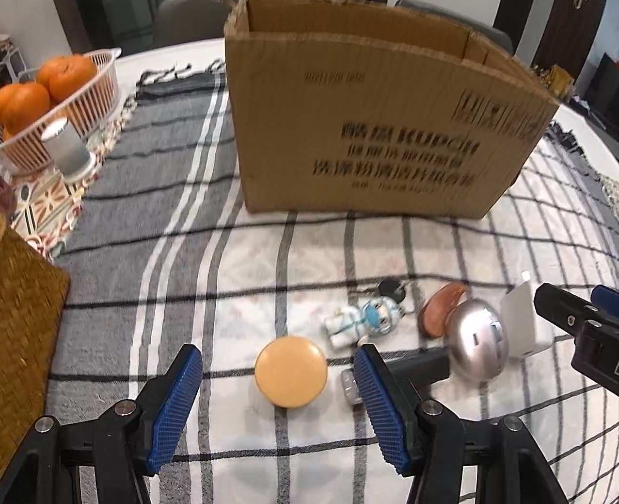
The white charger located at 523,320 is at a depth of 183mm.
The open cardboard box located at 377,124 is at a depth of 169mm.
The tan lid located at 290,370 is at a depth of 150mm.
The silver cylinder located at 63,145 is at a depth of 224mm.
The silver dome located at 477,339 is at a depth of 177mm.
Point 317,445 is at a depth of 161mm.
The distance separating the open cardboard box located at 377,124 and the silver cylinder located at 63,145 is roughly 309mm.
The picture puts point 267,74 at a depth of 136mm.
